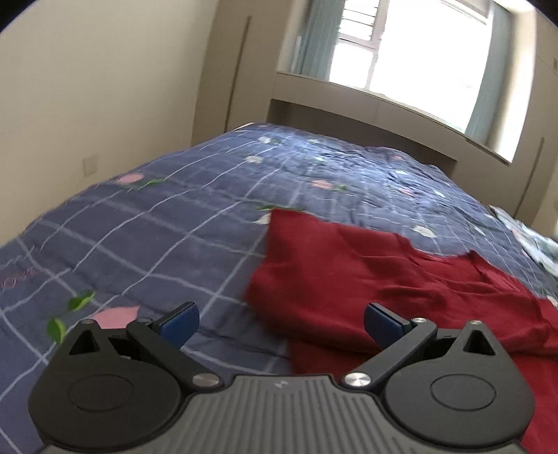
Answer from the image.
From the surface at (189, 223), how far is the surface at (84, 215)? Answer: 13.4 cm
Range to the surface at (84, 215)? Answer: Around 23.5 cm.
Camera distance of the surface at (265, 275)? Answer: Roughly 20.7 cm from the viewpoint.
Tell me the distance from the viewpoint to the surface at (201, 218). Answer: Maybe 29.2 cm.
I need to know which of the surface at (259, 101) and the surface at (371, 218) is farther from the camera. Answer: The surface at (259, 101), I'd say.
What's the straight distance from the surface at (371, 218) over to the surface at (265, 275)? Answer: My estimate is 27.7 cm.
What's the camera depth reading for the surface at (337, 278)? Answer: Its depth is about 23.0 cm.
